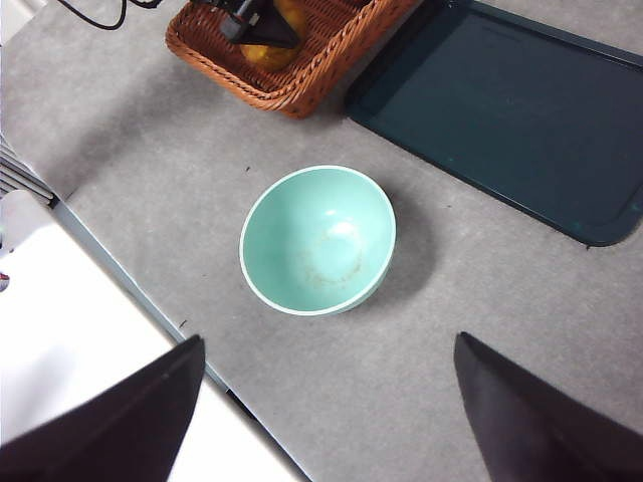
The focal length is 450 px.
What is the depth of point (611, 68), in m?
0.372
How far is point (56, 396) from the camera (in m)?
0.406
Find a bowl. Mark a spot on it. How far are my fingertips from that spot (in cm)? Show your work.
Where the fingertips would meet: at (333, 348), depth ≈ 12.3 cm
Bowl: at (317, 235), depth ≈ 38.8 cm
Forward = object depth − fingertip depth = 38.8 − 12.3 = 26.5 cm
Right of the fingertips ≈ -1.1 cm
Down from the fingertips ≈ -3.3 cm
Total distance = √(forward² + right² + down²) = √(26.5² + (-1.1)² + (-3.3)²) = 26.7 cm
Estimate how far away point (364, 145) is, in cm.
41.9
